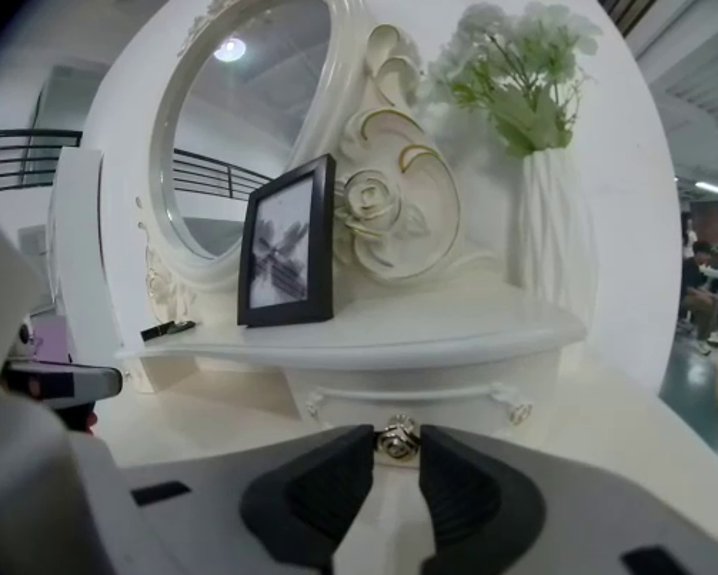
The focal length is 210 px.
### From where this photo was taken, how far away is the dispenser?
dispenser not visible

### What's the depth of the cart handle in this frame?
not visible

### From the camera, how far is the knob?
90 millimeters

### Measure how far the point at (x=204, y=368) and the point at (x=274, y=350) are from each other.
382 millimeters

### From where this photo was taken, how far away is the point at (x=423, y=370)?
93 millimeters

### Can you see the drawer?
yes

